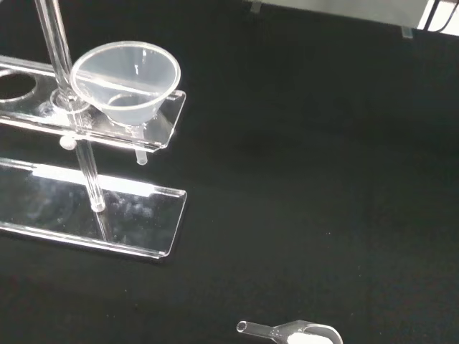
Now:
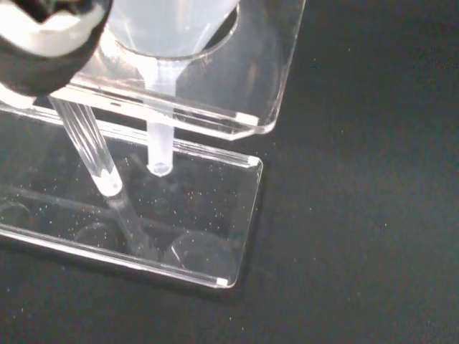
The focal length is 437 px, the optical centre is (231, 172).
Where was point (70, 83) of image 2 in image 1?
[95, 133]
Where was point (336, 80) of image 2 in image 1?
[232, 149]
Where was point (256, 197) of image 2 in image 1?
[182, 211]
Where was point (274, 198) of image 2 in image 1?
[193, 211]
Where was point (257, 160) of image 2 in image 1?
[184, 192]
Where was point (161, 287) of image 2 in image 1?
[126, 257]
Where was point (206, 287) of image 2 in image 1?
[153, 258]
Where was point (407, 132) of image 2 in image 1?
[270, 176]
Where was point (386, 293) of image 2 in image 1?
[252, 257]
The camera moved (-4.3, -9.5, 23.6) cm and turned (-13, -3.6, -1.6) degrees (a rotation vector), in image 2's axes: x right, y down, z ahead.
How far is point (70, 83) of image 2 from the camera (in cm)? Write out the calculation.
Match in image 1: (95, 133)
Lens distortion: small
With the camera's turn undone = (95, 133) rotated by (13, 3.6, 1.6) degrees = (121, 27)
Disparity in y = 27 − 83 = -56 px
Pixels from centre = 27 − 172 = -145 px
Depth = (focal length × move down − pixels from centre × move ahead) ÷ disparity = (437 × (-9.5) − (-145) × 23.6) ÷ (-56) = (-4151.5 − (-3422)) ÷ (-56) = -729.5 ÷ (-56) = 13.0 cm
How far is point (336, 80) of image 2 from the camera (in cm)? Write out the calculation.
Match in image 1: (232, 149)
Lens distortion: small
With the camera's turn undone = (232, 149) rotated by (13, 3.6, 1.6) degrees = (262, 47)
Disparity in x = 262 − 336 = -74 px
Pixels from centre = 262 − 231 = 31 px
Depth = (focal length × move right − pixels from centre × move ahead) ÷ disparity = (437 × (-4.3) − 31 × 23.6) ÷ (-74) = (-1879.1 − 731.6) ÷ (-74) = -2610.7 ÷ (-74) = 35.3 cm
